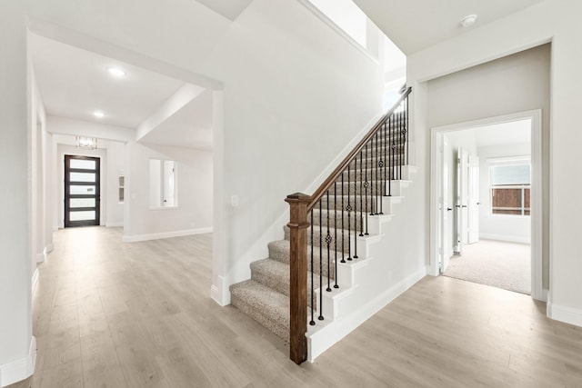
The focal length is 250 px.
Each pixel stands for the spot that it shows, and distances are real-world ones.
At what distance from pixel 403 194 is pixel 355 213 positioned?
29.8 inches

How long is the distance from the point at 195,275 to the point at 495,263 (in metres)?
5.20

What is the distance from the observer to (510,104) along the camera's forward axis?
10.1 feet

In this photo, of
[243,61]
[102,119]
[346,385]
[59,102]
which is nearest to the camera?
[346,385]

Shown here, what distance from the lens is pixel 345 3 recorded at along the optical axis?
4.91 meters

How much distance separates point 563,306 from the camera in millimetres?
2455

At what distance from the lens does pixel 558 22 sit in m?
2.48

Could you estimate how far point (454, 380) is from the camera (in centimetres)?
168

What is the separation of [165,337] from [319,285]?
144 centimetres

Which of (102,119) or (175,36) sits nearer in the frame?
(175,36)

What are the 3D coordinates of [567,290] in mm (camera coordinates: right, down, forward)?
(2744, 955, 2447)

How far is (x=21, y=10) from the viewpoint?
1.66 m

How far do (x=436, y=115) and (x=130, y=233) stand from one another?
23.7 feet

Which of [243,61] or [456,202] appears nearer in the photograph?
[243,61]

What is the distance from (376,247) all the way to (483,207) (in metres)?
6.59

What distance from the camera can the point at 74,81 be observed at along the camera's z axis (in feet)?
12.0

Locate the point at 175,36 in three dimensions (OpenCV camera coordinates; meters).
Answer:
(-1.07, -1.46, 2.29)

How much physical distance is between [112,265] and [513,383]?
208 inches

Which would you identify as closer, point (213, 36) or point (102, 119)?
point (213, 36)

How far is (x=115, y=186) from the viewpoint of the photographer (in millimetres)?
9266

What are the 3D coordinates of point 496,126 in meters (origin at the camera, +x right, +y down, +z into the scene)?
(4.49, -1.47, 5.41)

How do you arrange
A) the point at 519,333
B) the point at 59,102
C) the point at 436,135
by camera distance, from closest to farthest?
the point at 519,333
the point at 436,135
the point at 59,102

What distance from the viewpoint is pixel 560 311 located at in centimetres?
246
